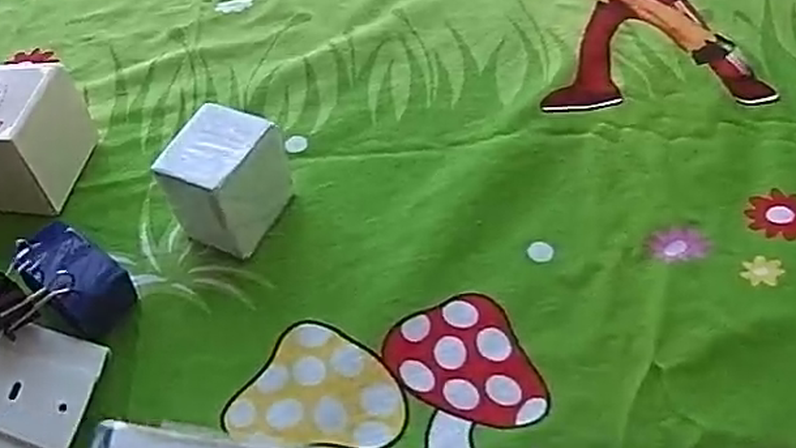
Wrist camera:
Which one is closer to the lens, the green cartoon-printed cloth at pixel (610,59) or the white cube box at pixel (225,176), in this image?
The nearer one is the white cube box.
